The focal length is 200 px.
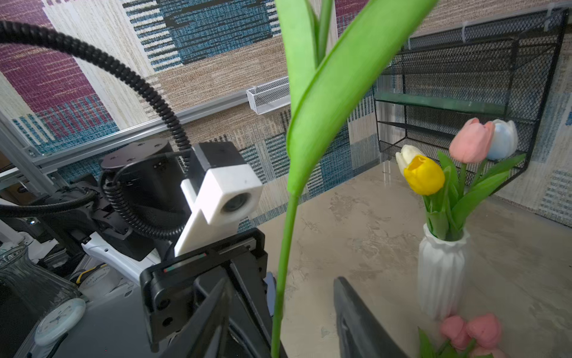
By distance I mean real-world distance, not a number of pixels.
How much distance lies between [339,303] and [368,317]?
2.0cm

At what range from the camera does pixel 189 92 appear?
55.2 centimetres

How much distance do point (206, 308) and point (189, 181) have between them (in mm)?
106

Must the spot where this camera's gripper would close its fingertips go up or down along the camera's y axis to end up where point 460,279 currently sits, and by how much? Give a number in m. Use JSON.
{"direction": "down", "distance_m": 0.095}

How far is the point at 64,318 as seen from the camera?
1.848 feet

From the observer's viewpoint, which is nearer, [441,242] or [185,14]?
[441,242]

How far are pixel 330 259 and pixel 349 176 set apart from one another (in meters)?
0.424

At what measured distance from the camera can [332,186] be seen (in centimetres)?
84.5

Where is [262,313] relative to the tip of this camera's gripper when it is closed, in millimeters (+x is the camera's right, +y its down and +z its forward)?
(-15, 41, 50)

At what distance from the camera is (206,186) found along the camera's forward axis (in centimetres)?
13.3

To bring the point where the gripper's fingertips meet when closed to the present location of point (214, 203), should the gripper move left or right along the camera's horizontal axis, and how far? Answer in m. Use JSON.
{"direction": "left", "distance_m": 0.045}

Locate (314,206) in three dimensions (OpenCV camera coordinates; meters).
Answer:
(0.111, 0.097, 0.710)

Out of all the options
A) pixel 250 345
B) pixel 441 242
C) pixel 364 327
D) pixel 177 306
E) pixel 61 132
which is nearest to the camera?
pixel 364 327

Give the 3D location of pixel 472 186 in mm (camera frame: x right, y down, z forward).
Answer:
(252, 12, 266)

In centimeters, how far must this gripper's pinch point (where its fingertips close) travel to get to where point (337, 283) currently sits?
2.5

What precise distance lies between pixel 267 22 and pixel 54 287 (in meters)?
0.991

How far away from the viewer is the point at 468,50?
462 millimetres

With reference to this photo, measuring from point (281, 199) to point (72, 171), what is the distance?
0.605m

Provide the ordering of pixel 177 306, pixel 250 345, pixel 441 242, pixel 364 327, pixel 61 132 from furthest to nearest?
pixel 61 132 → pixel 441 242 → pixel 177 306 → pixel 250 345 → pixel 364 327

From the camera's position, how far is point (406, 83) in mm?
663

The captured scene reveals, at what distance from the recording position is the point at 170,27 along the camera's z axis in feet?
1.603

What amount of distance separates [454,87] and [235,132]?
631 mm

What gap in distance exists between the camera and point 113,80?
485 millimetres

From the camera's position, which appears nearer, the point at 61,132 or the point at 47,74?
the point at 47,74

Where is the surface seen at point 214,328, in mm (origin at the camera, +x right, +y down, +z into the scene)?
(-25, 52, 75)

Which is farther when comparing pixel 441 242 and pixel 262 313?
pixel 441 242

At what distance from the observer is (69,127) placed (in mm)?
491
